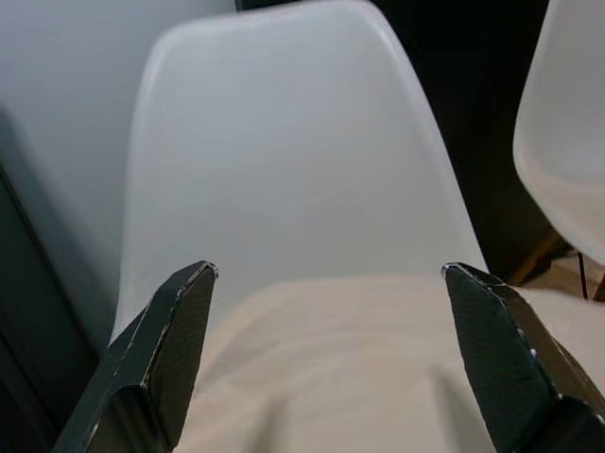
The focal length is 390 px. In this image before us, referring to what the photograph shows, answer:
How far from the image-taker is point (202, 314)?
0.315 feet

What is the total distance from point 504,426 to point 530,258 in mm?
905

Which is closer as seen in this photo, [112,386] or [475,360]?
[112,386]

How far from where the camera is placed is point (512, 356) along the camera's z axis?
7.6 cm

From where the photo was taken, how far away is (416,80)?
0.414 metres

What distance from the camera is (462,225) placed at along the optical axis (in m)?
0.414

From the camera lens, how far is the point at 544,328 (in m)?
0.077

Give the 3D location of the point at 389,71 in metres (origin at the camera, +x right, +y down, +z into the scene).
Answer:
(0.089, -0.164, 0.407)

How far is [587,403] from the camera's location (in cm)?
6.3

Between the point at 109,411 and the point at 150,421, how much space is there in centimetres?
1.1

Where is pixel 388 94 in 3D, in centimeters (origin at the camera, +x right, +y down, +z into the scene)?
(8.9, -14.2, 41.6)

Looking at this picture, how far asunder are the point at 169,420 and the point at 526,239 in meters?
0.916

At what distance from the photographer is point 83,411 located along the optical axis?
0.061 meters

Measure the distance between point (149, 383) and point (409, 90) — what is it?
1.357 ft

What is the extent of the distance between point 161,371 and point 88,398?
0.041 ft

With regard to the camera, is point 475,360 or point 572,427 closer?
point 572,427

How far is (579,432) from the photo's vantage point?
0.065 metres

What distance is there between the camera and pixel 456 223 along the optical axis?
0.414 meters

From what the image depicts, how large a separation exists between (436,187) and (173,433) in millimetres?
392

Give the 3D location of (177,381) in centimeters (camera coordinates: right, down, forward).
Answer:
(-2.6, 3.2, 7.9)
